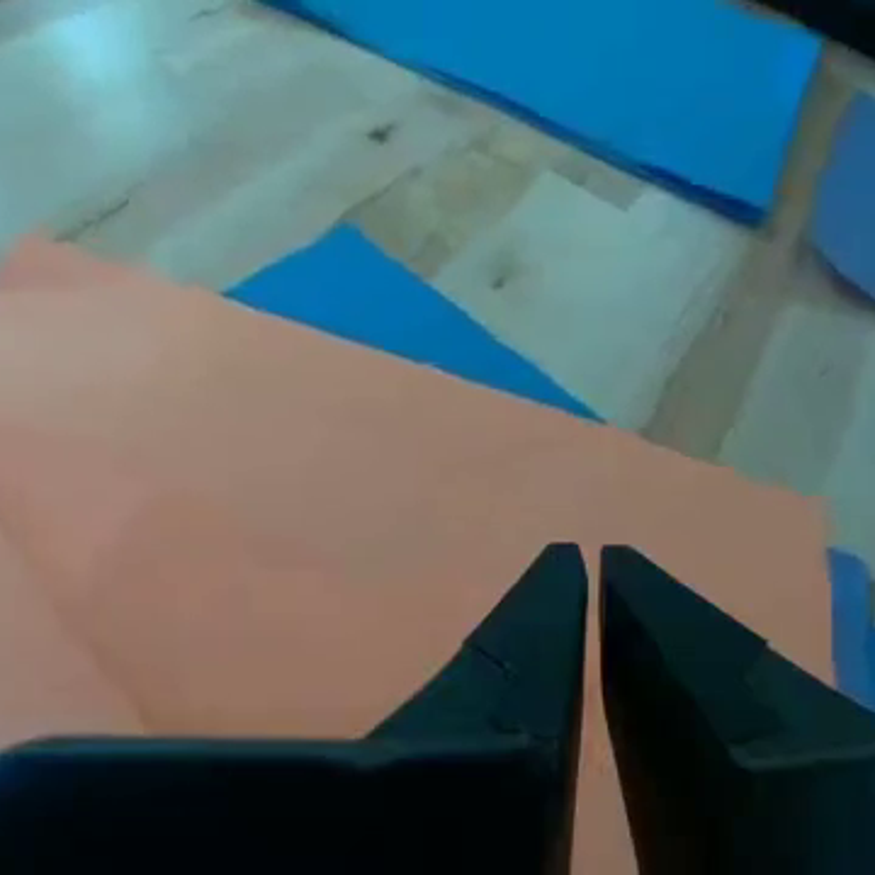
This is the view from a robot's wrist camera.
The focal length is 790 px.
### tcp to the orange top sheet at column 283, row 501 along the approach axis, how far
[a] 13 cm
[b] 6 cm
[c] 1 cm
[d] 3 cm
a

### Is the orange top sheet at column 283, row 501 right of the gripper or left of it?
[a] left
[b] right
a

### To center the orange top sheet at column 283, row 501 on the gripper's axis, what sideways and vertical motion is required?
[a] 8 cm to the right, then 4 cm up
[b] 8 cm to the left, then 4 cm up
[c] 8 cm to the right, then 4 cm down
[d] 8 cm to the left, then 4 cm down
d

